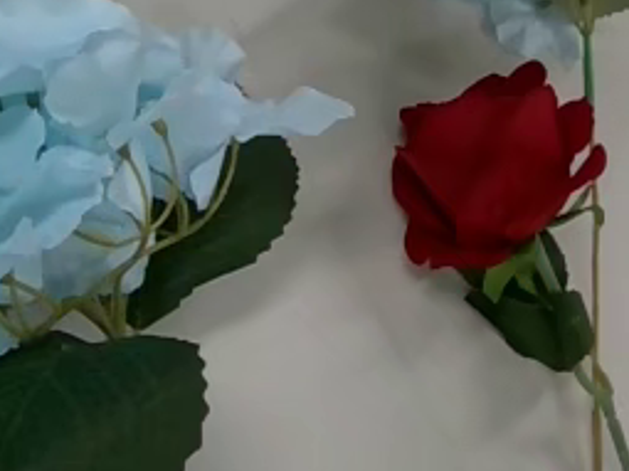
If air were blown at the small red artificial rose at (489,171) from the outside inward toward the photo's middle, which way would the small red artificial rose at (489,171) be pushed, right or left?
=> left
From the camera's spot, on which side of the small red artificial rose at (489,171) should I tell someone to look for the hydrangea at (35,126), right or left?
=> left
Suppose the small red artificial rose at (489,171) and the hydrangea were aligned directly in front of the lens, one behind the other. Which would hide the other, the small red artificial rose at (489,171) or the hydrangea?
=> the hydrangea
